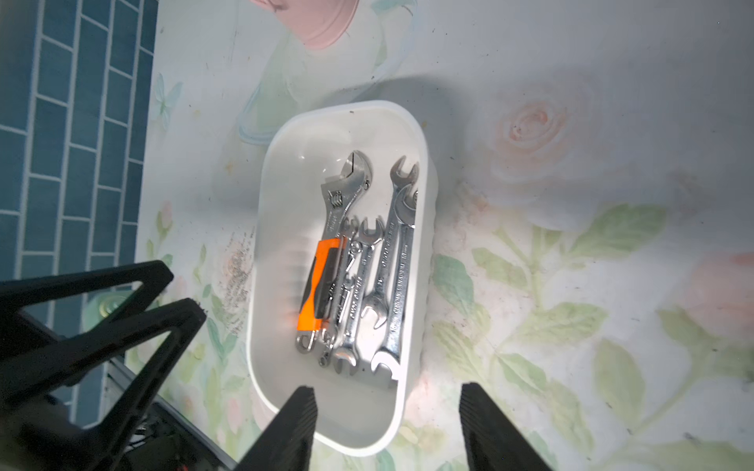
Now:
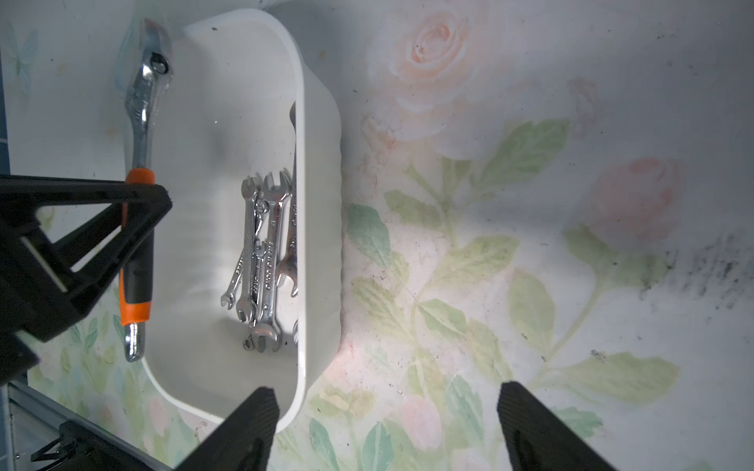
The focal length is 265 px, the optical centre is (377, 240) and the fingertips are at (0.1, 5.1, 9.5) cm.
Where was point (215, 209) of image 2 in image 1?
[311, 242]
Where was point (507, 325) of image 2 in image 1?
[590, 391]
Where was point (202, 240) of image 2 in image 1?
[298, 268]
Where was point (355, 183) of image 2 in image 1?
[445, 236]
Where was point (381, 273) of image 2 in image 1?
[463, 321]
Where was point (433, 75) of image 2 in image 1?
[529, 153]
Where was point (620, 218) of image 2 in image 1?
[721, 307]
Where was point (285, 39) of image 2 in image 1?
[414, 127]
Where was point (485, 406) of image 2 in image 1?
[561, 467]
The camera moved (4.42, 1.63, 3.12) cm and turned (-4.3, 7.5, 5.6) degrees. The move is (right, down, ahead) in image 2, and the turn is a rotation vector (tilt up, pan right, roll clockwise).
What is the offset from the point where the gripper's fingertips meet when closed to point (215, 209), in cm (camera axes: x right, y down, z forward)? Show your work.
In image 1: (311, 242)
Lens distortion: small
Corrected for the turn = (311, 242) rotated by (4.3, -7.5, -5.6) degrees = (272, 230)
Shift in x = 272 - 215 = 57 px
Pixels from centre = 272 - 377 = -105 px
Depth = (focal length * move right - pixels from centre * move ahead) / shift = (265 * 4.42 - (-105) * 3.12) / 57 = (1171.3 - (-327.6)) / 57 = 1498.9 / 57 = 26.3 cm
Right of the camera ≈ -16.2 cm
Down from the camera ≈ -2.9 cm
Offset = (right, down, depth) - fingertips = (-16.2, -2.9, 26.3) - (0.1, 5.1, 9.5) = (-16.3, -8.0, 16.8) cm
Between the fingers? no
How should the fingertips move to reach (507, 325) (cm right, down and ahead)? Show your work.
In image 1: (590, 391)
Lens distortion: small
Corrected for the turn = (590, 391) rotated by (4.3, -7.5, -5.6) degrees = (543, 337)
Shift in x = 543 - 507 = 36 px
Pixels from centre = 543 - 377 = 166 px
Depth = (focal length * move right - pixels from centre * move ahead) / shift = (265 * 4.42 - 166 * 3.12) / 36 = (1171.3 - 517.92) / 36 = 653.38 / 36 = 18.1 cm
Right of the camera ≈ 8.8 cm
Down from the camera ≈ 5.4 cm
Offset = (right, down, depth) - fingertips = (8.8, 5.4, 18.1) - (0.1, 5.1, 9.5) = (8.7, 0.3, 8.6) cm
Between the fingers? no
